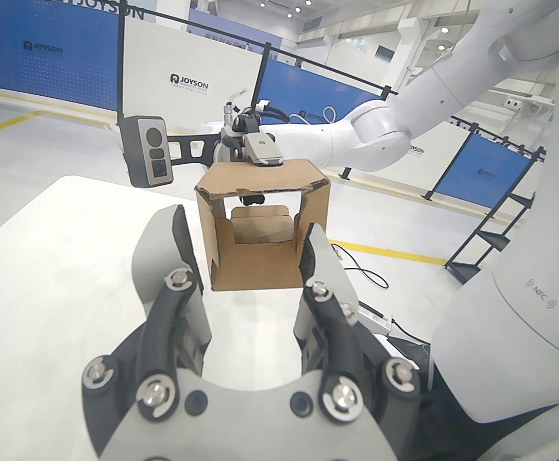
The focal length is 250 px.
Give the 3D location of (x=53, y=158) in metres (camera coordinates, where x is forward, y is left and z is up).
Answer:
(1.622, 1.704, 0.549)

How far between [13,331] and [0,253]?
0.507ft

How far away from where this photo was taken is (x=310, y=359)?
0.081 metres

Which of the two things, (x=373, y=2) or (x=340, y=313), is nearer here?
(x=340, y=313)

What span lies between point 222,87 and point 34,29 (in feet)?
6.301

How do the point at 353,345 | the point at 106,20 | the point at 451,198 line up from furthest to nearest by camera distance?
the point at 451,198 → the point at 106,20 → the point at 353,345

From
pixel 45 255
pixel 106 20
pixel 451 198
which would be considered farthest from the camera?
pixel 451 198

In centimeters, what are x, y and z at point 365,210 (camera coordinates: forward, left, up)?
(271.8, -90.1, 20.7)

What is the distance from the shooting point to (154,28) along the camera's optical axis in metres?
2.143

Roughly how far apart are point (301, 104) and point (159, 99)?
1582 millimetres

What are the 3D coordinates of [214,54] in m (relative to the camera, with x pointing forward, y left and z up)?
(2.366, 0.650, 1.771)

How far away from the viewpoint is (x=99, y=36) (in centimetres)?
208.3

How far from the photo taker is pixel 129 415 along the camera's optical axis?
0.051 meters

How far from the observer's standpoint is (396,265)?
6.534 ft

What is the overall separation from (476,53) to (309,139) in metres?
0.265

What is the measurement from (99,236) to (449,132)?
13.777ft

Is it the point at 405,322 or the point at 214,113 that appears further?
the point at 214,113

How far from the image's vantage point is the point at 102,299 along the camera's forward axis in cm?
32.9

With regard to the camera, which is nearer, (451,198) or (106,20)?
(106,20)

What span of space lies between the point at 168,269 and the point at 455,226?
3.810 meters

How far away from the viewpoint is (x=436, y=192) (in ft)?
13.017

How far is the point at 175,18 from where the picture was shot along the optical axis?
215.6cm

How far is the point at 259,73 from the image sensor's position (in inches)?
99.93
